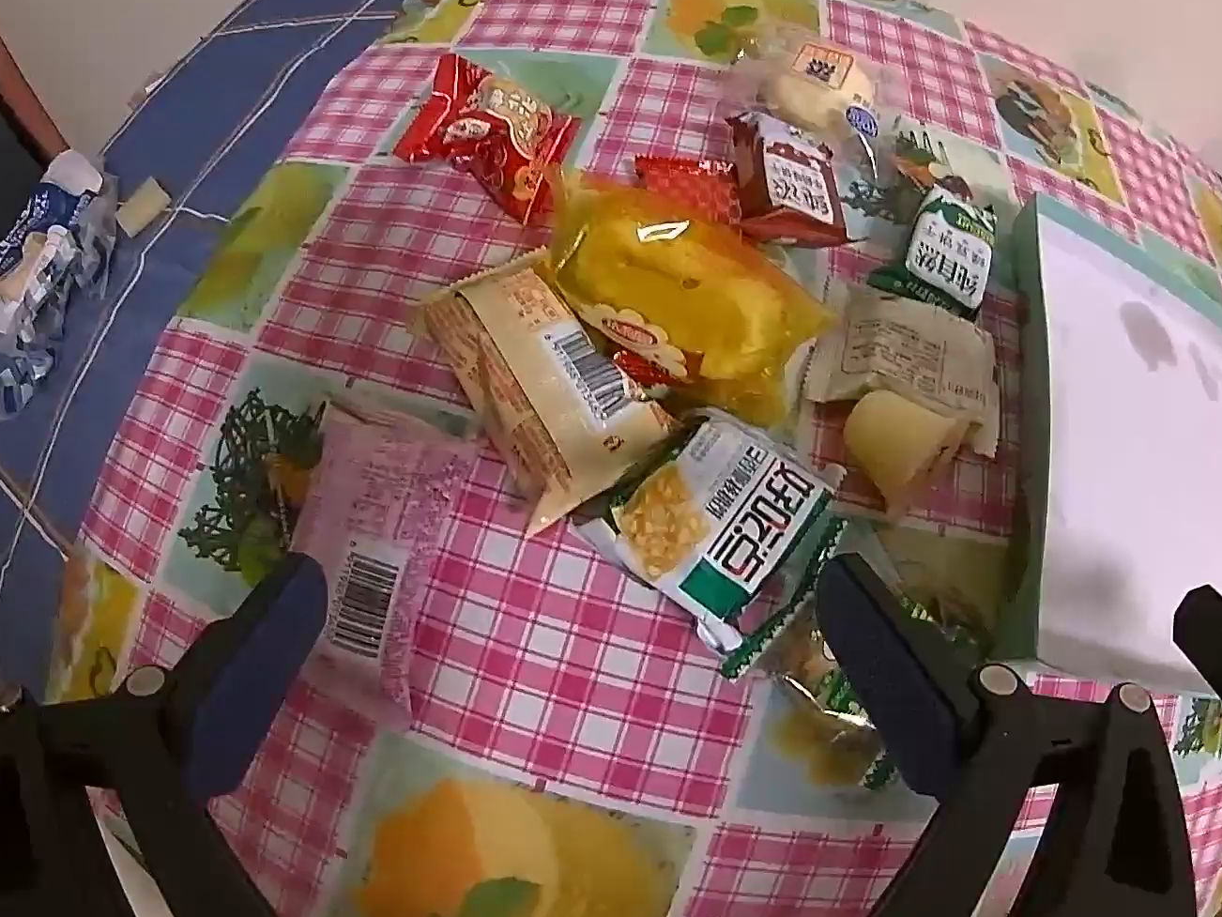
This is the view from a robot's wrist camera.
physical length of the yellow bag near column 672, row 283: 93 mm
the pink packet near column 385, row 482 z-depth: 177 mm
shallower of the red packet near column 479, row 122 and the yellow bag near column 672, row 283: the yellow bag
